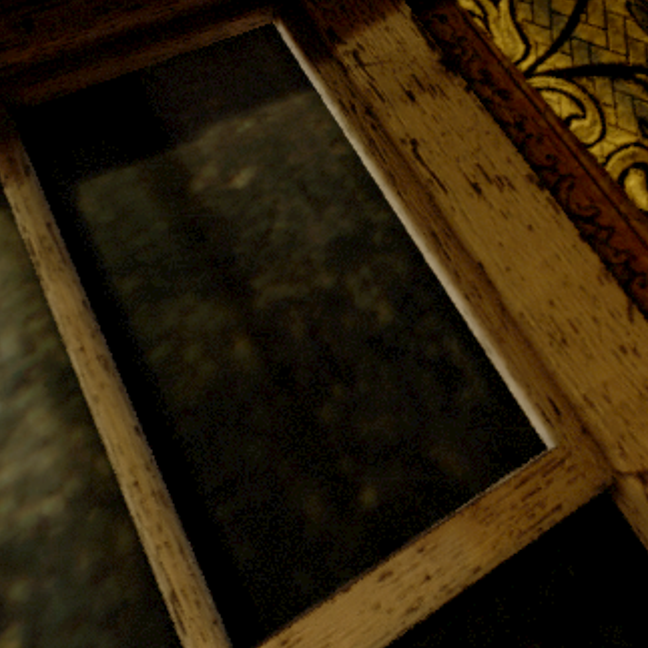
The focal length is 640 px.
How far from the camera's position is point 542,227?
721 mm

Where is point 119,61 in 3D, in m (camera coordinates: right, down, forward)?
(-0.27, -0.35, 0.80)

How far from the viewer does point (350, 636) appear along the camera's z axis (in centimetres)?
64

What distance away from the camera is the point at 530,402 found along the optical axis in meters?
0.72

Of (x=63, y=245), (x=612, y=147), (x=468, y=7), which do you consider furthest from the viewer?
(x=63, y=245)

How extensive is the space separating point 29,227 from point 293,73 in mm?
398

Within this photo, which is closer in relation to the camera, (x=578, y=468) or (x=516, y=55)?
(x=516, y=55)

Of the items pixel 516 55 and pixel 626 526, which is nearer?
pixel 516 55

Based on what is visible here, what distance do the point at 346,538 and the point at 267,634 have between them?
0.36 ft

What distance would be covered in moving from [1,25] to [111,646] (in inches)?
27.3

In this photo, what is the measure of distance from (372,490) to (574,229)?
14.2 inches

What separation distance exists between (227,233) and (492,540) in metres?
0.44

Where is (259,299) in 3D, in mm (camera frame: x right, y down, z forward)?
(-74, -33, 758)

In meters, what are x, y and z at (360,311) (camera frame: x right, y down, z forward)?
(0.04, -0.02, 0.76)

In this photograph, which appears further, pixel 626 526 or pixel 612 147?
pixel 626 526

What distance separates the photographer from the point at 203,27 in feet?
2.68

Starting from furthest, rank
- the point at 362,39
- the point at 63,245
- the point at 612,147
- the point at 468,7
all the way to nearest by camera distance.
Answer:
the point at 362,39
the point at 63,245
the point at 468,7
the point at 612,147

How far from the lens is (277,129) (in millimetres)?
824

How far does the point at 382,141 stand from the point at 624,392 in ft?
1.30

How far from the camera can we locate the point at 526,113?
0.79 m

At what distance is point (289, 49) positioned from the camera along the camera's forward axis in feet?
2.83

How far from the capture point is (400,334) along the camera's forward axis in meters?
0.76

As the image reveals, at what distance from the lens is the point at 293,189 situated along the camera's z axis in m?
0.80
